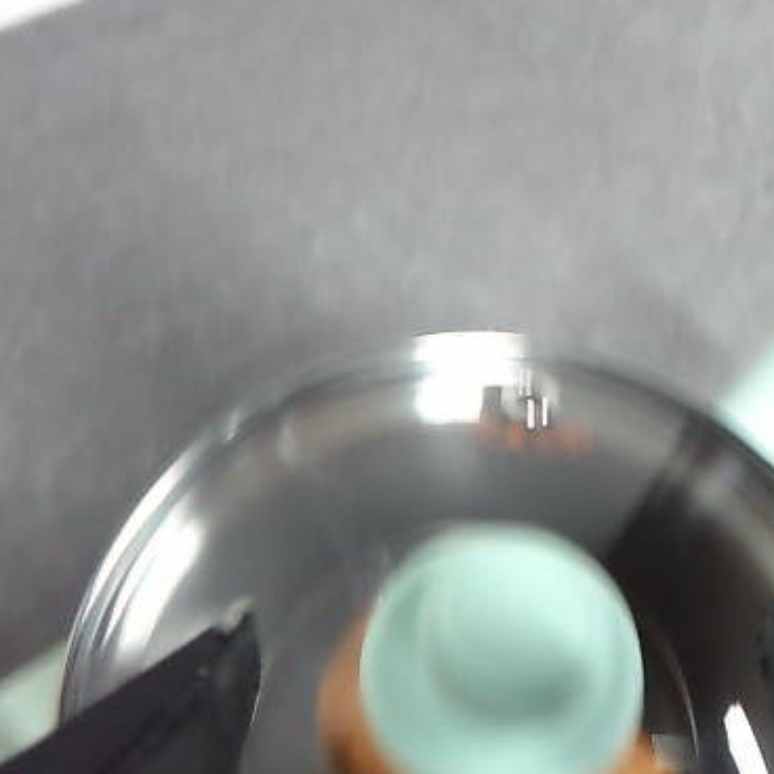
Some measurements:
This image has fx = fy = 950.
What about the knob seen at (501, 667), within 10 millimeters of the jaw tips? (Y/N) N
